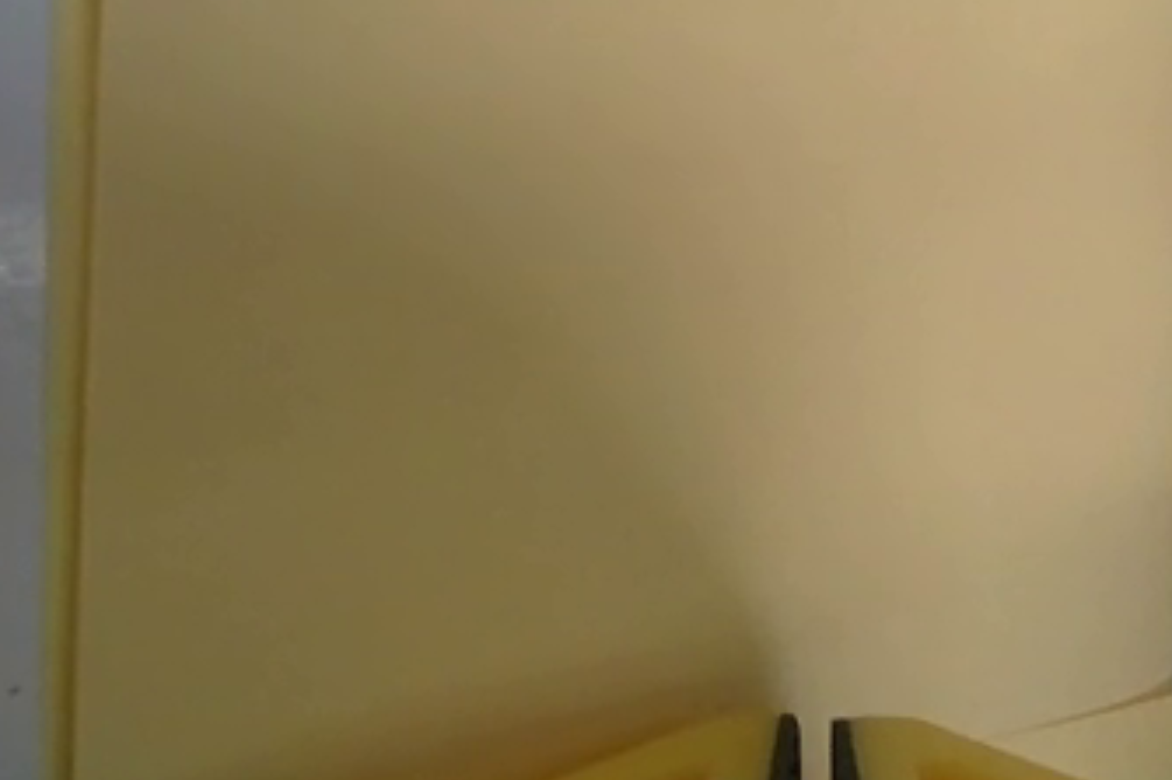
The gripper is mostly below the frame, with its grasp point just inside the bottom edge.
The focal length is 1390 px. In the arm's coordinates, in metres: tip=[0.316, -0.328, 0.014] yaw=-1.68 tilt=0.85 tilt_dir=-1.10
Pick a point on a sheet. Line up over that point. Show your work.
Sheet: at (627, 131)
Where the gripper would land: (758, 754)
Gap right in the picture ≈ -0.012 m
Gap up in the picture ≈ 0.044 m
Picture right, in the arm's axes = (cos(yaw), sin(yaw)) = (cos(-1.68), sin(-1.68)) = (-0.109, -0.994)
Picture up, in the arm's axes = (-sin(yaw), cos(yaw)) = (0.994, -0.109)
Move = gap right · picture right + gap up · picture up = -0.012 · (-0.109, -0.994) + 0.044 · (0.994, -0.109) = (0.045, 0.007) m
Goal = tip + move = (0.316, -0.328) + (0.045, 0.007) = (0.361, -0.321) m
Distance to move = √(0.045² + 0.007²) = 0.046 m
Lined up already (within 0.02 m)? 0.046 ≥ 0.02, so no
